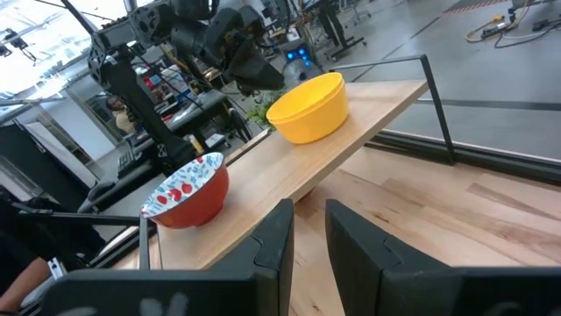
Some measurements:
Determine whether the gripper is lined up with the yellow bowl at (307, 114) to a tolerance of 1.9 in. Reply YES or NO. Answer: YES
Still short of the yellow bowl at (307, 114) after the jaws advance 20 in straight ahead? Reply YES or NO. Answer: NO
